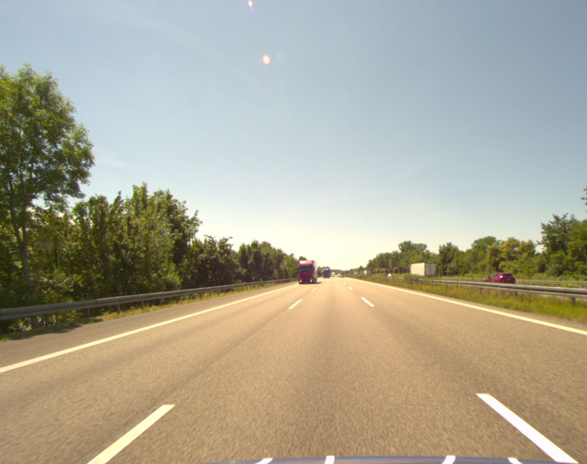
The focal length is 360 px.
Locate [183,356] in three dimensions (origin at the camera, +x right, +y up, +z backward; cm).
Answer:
(-231, -266, -756)

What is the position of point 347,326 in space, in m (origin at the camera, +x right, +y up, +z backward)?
(1.66, -2.91, -10.45)

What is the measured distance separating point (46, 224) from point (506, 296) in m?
20.9

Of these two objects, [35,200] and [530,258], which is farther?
[530,258]

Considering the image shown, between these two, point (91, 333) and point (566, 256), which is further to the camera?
point (566, 256)

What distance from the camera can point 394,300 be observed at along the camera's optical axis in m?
18.9

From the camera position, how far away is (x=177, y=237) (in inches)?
1167

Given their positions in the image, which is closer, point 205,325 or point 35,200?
point 205,325

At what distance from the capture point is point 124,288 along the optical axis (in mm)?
20845

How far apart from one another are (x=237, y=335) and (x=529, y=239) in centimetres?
6848

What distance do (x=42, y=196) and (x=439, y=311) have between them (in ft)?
52.2

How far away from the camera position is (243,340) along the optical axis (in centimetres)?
894

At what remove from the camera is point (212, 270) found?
4019cm

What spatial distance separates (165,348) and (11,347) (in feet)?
14.1

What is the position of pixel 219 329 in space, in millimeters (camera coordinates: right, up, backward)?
(-2300, -3117, -11246)

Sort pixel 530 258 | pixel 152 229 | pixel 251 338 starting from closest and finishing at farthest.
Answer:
1. pixel 251 338
2. pixel 152 229
3. pixel 530 258

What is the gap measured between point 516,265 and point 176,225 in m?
54.8

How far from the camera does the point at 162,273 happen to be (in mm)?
26723

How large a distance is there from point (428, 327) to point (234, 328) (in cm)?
605

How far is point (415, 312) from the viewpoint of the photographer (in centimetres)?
1304

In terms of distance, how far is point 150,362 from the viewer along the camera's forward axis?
715cm

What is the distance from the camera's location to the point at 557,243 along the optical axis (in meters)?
46.8

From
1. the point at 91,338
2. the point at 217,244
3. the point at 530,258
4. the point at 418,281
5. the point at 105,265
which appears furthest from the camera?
the point at 530,258
